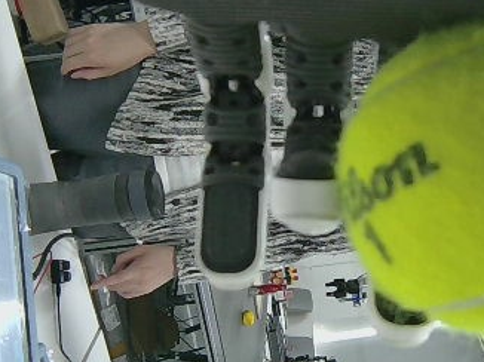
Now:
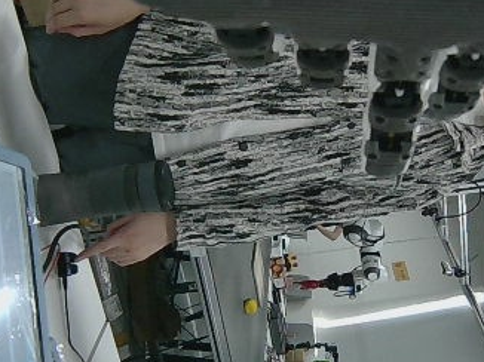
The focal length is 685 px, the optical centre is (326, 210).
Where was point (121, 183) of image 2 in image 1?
[113, 193]
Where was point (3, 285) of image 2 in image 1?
out of view
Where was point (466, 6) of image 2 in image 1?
on the gripper
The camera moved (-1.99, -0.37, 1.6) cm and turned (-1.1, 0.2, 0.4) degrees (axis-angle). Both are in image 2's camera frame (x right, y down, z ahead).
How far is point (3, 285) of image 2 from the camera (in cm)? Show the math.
Match in image 1: out of view, so can't triangulate
Depth by eye: about 72.9 cm
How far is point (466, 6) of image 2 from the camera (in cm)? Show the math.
Match in image 1: it moves with the camera, so can't triangulate
Depth by eye: about 8.2 cm
